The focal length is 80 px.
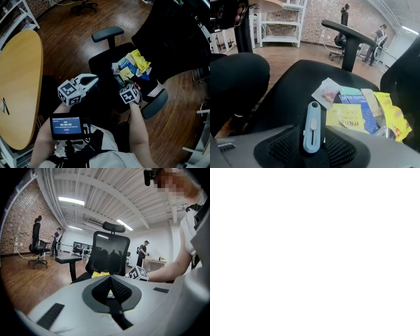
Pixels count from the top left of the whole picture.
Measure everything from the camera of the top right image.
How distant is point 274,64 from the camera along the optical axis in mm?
1088

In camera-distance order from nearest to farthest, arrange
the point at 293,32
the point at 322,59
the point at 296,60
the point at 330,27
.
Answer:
1. the point at 330,27
2. the point at 296,60
3. the point at 322,59
4. the point at 293,32

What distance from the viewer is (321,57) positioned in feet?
5.543

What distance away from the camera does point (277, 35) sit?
75.96 inches

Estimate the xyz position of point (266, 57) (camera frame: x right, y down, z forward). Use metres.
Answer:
(-0.868, -0.493, 1.210)

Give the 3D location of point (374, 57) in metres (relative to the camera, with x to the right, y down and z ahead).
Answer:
(2.075, -0.945, 2.203)

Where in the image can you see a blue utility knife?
[312,127]

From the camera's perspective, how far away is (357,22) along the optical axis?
2.233 metres

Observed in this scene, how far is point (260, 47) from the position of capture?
1498 mm

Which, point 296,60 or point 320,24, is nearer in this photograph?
point 296,60

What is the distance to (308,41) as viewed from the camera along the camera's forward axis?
2.383 meters

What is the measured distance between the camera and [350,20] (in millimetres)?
2145

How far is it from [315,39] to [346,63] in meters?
2.491

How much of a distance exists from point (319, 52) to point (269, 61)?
125.8 centimetres

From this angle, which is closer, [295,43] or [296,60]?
[296,60]

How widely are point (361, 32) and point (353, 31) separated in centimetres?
349.0

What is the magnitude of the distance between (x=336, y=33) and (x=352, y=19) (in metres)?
0.848

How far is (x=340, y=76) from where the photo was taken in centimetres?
30.1
